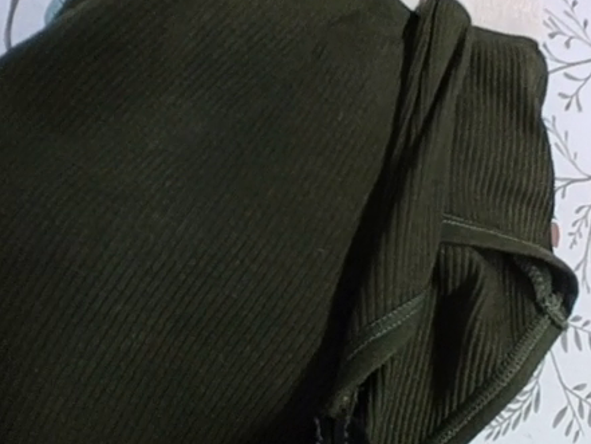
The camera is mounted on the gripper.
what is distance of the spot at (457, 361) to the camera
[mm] The camera is 104 mm from the spot at (457, 361).
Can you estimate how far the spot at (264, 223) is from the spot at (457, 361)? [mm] About 58 mm, straight-line.
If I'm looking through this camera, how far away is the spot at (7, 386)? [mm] About 82 mm.
